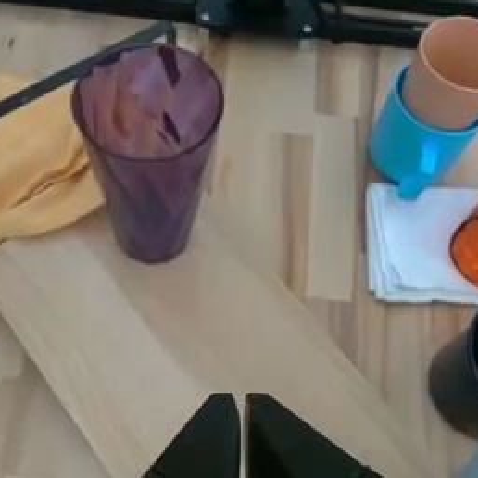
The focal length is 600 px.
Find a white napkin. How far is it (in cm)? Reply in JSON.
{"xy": [414, 275], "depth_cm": 53.6}
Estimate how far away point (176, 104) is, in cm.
40.5
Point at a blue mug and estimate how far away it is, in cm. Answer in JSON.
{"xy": [414, 150], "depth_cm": 52.0}
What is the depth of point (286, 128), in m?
0.602
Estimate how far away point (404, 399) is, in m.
0.506
